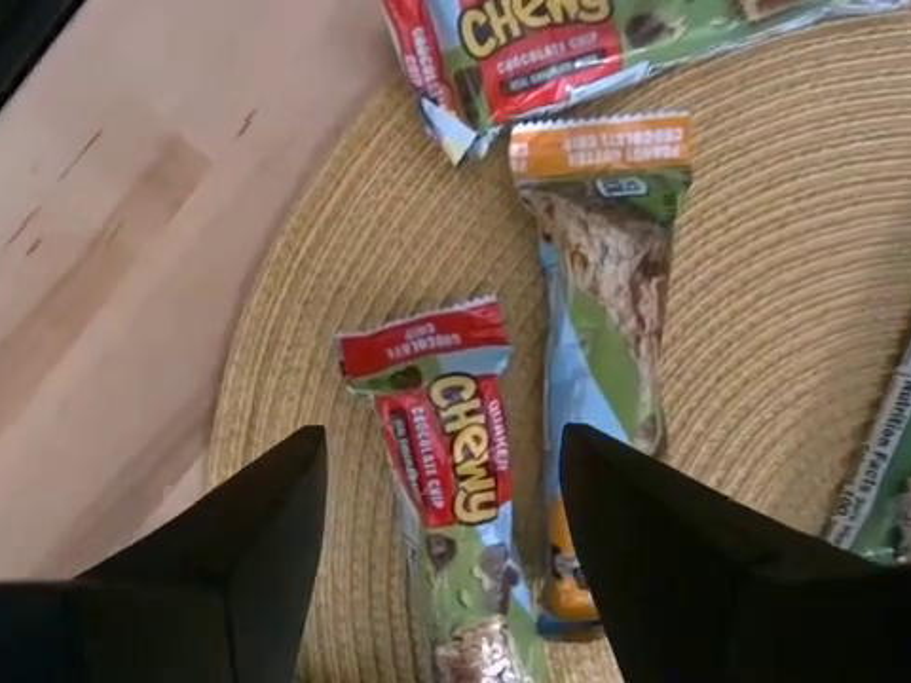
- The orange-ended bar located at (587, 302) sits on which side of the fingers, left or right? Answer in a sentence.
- The answer is right.
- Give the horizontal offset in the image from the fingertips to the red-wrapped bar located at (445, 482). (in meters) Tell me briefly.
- Best guess: 0.004 m right.
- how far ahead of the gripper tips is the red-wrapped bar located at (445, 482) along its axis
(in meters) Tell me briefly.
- About 0.031 m, forward only.
